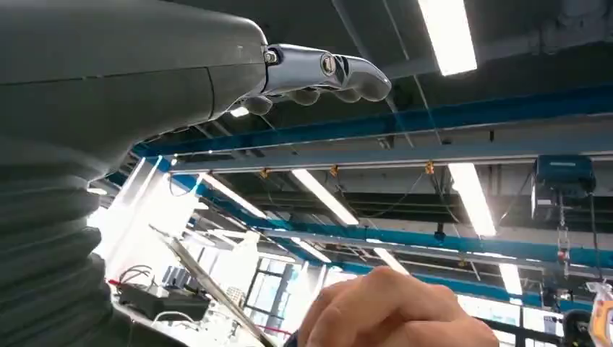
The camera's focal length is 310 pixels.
Q: What's the z-distance of the spot at pixel (198,306) from the camera, in inches?
A: 24.2 inches
Q: distance from camera to the spot at pixel (191,301), in inches?
A: 24.0 inches
Q: distance from camera to the spot at pixel (375,55), in inches?
A: 85.4 inches
Q: Measure the spot at pixel (375,55) to the spot at pixel (191,301), straight line. (in inches)
A: 79.7 inches
